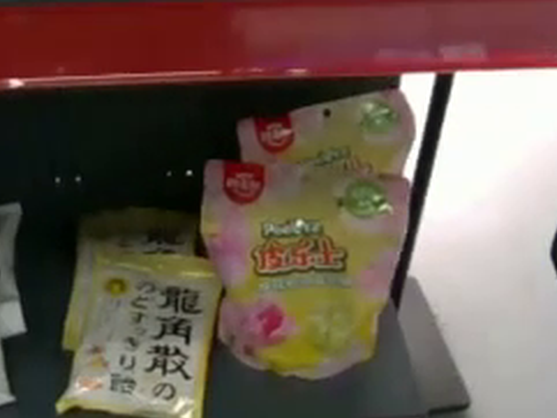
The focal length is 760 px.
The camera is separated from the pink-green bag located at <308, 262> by 0.667 m.
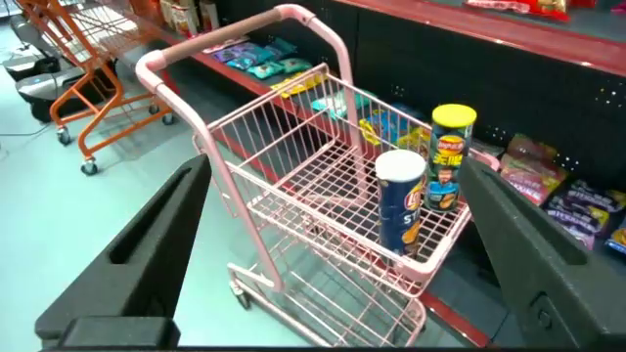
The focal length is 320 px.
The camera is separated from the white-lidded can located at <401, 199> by 0.450 m.
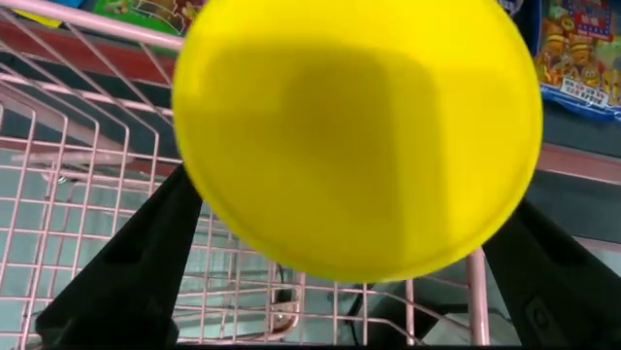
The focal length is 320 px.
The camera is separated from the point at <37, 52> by 0.348 m.
